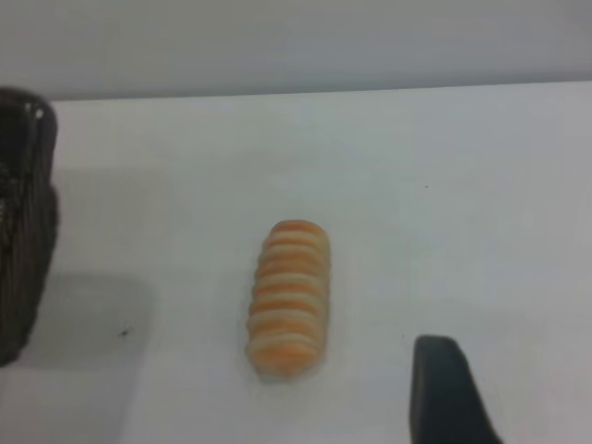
distance from camera to the bread at column 290, row 296	50 cm
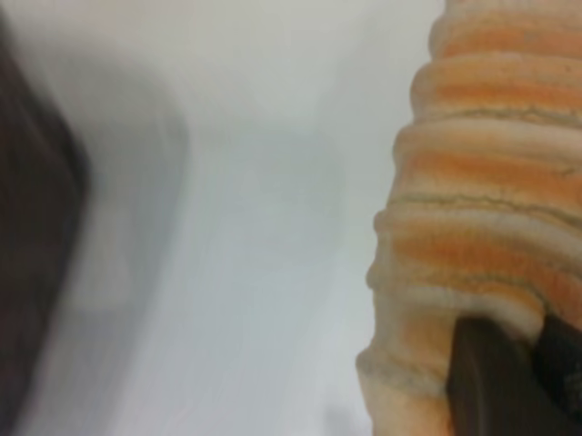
distance from camera to the surface at column 142, row 223	24 cm
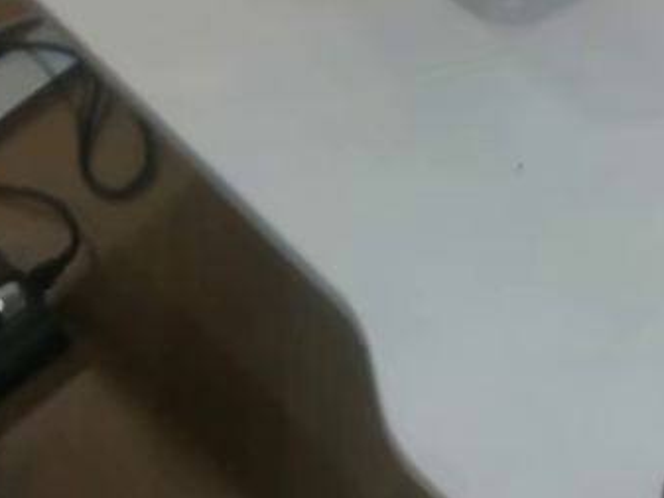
distance from camera to the surface at column 107, row 272	139 cm
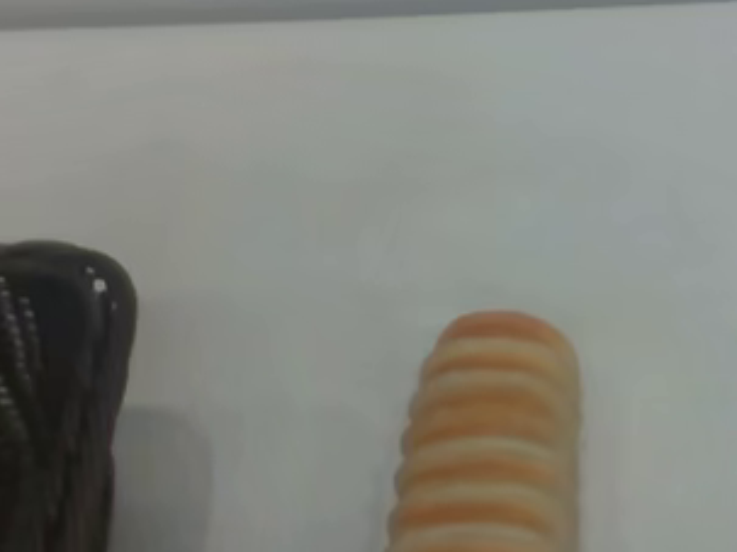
distance from camera to the bread at column 482, row 492	49 cm
